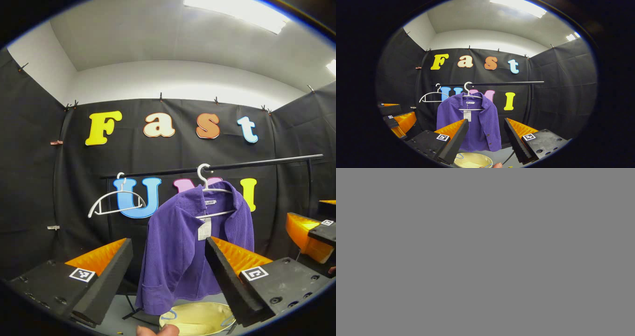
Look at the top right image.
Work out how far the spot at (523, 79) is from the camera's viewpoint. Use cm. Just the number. 112.5
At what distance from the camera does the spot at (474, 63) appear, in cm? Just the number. 102.5
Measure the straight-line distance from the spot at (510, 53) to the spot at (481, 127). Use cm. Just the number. 130.9
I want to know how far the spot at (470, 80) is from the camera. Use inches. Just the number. 38.6
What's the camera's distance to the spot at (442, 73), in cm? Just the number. 92.3
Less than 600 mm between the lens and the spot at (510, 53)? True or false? False
